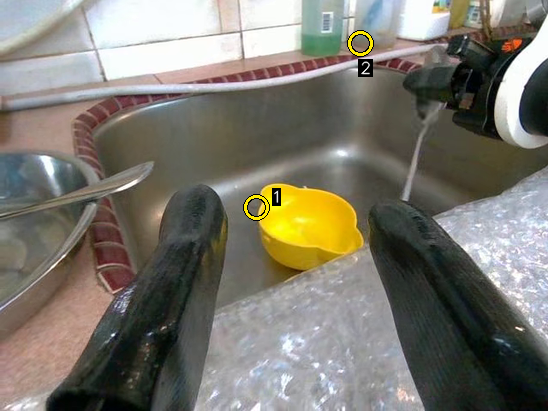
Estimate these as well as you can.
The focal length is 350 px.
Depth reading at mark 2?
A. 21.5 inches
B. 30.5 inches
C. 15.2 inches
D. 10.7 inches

A.

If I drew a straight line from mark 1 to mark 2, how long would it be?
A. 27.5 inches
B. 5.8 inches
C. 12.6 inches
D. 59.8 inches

C.

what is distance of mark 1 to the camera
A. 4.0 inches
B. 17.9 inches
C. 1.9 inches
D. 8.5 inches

B.

